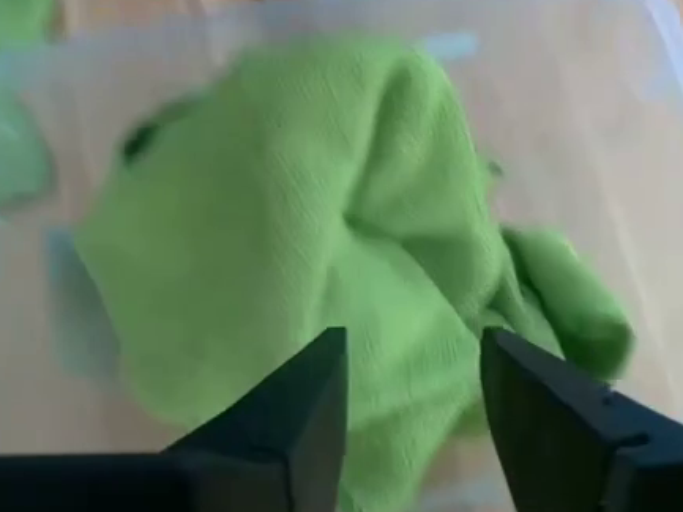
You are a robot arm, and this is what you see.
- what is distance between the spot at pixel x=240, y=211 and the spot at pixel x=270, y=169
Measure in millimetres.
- 15 millimetres
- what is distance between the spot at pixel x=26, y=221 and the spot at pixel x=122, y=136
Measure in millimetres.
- 76 millimetres
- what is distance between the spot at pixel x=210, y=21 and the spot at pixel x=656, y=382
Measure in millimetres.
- 362 millimetres
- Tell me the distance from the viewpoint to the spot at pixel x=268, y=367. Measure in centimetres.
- 14.5 centimetres
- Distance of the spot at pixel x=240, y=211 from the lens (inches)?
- 5.5 inches
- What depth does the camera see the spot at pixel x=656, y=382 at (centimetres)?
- 29.0 centimetres
